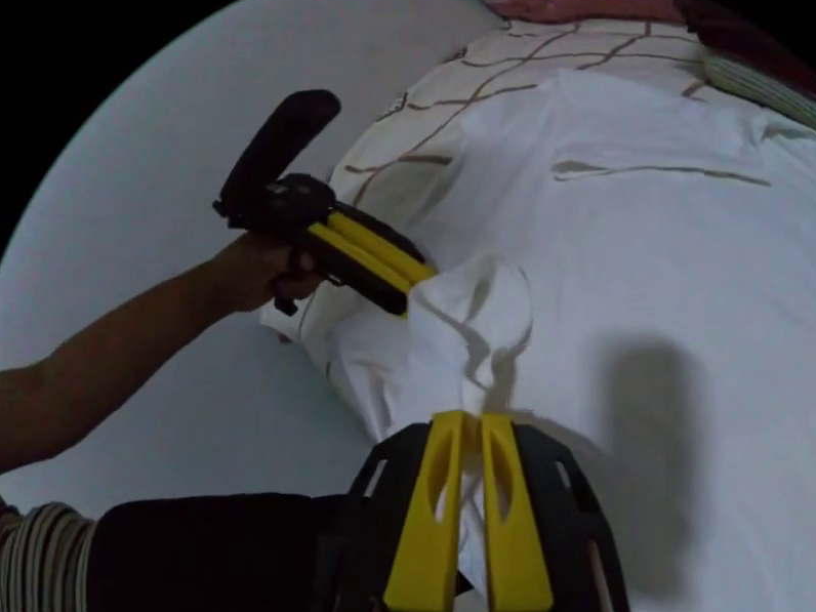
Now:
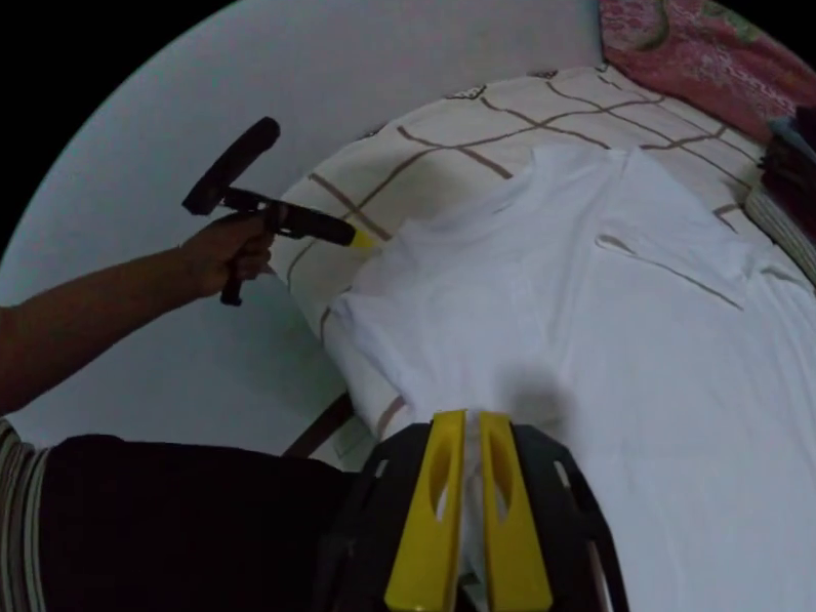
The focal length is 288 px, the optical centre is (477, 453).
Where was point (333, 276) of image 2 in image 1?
[334, 315]
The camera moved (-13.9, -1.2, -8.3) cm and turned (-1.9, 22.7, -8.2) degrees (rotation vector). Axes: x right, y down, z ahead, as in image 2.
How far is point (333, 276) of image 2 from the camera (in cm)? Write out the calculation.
Same point in image 1: (334, 315)
Lens distortion: too large to triangulate
Estimated depth ≈ 41.5 cm
